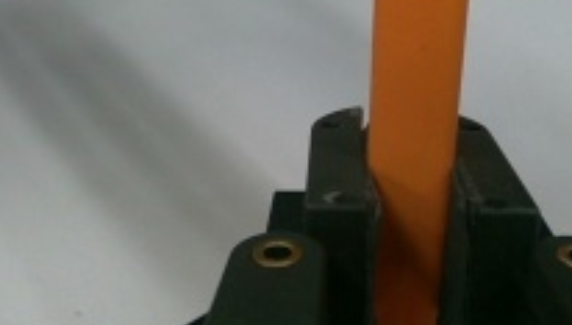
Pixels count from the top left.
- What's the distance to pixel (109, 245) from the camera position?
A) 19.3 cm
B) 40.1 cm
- A
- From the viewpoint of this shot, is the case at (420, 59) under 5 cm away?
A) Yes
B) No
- B
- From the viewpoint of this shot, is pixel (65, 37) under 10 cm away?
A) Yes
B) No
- B
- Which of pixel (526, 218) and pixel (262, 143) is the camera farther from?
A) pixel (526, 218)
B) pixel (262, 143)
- B
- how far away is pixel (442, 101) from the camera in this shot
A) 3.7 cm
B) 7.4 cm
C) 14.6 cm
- B
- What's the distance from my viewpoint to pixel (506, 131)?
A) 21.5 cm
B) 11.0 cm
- A
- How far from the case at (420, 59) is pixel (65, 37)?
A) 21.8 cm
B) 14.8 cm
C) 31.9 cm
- A
